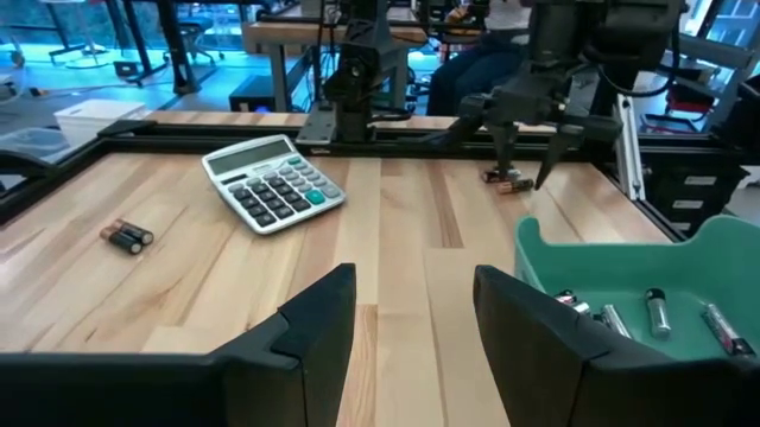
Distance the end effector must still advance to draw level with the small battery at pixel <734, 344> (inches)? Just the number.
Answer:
5.5
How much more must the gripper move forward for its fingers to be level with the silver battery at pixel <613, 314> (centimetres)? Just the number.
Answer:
15.9
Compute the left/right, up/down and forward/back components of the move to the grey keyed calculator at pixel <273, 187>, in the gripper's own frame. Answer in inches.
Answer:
5.6 to the left, 2.7 down, 13.6 forward
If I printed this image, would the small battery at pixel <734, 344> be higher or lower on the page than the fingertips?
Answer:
lower
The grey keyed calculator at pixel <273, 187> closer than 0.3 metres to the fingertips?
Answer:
no
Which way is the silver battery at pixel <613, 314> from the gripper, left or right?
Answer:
right
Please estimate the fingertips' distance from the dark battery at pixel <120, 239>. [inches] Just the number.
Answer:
15.2
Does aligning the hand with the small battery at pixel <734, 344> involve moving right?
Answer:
yes
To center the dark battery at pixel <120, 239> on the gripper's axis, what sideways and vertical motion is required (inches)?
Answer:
10.8 to the left, 3.7 down
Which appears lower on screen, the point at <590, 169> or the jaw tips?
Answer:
the jaw tips
